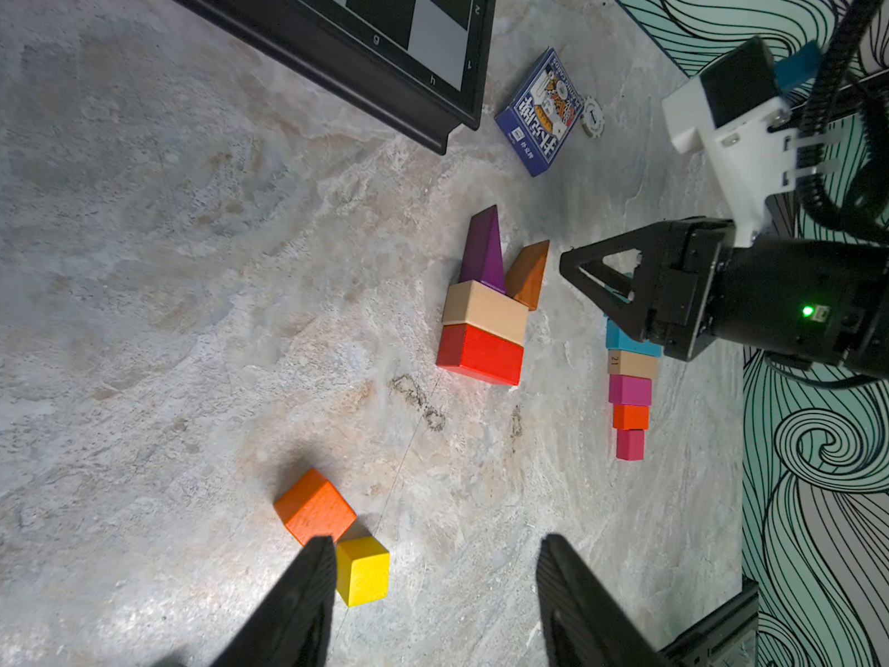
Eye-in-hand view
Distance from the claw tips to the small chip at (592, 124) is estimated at 16.6 inches.
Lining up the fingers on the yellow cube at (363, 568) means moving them 1.6 inches to the left and 4.7 inches down.
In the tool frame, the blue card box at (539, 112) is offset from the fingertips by 3.6 inches to the right, 4.2 inches up and 11.9 inches forward.
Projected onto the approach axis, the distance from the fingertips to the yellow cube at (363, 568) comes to 3.0 inches.
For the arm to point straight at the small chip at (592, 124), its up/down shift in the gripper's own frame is 3.9 inches up.
